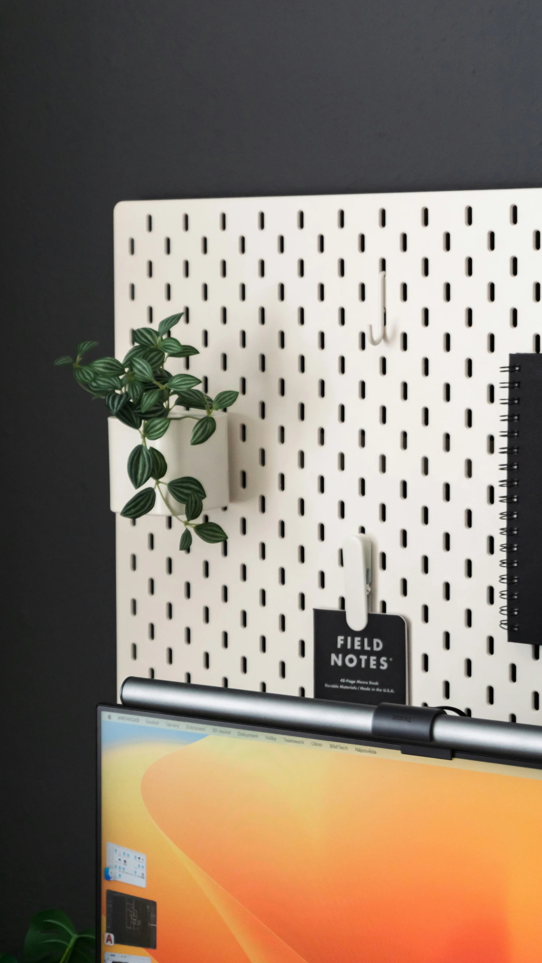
Would a 0.047m slot accommodate the white pegboard clip at [357, 580] widthwise?
Answer: Yes.
Tell me the actual length of the white pegboard clip at [357, 580]. Round it.
Answer: 0.1m.
how long is the potted plant at [163, 428] actually, not in the image
Round it.
Answer: 0.2m.
